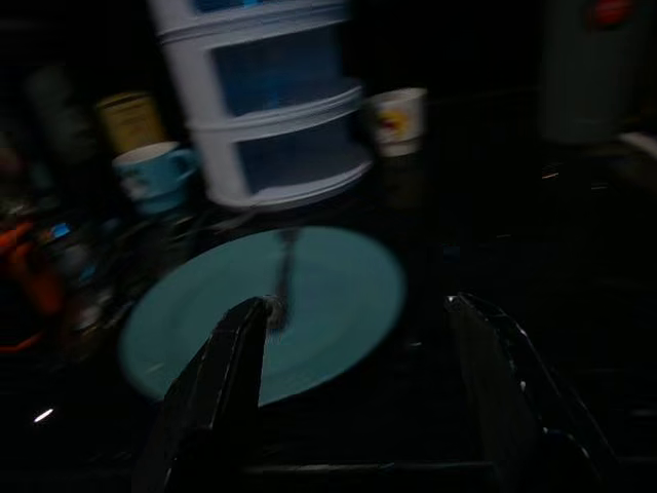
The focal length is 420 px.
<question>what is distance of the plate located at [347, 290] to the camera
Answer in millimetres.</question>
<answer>338 mm</answer>
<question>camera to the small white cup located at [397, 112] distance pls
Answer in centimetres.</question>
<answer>58.6 cm</answer>
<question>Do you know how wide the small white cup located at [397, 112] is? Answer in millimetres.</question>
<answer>74 mm</answer>
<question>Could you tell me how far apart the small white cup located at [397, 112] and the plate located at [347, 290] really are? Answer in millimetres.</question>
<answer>341 mm</answer>
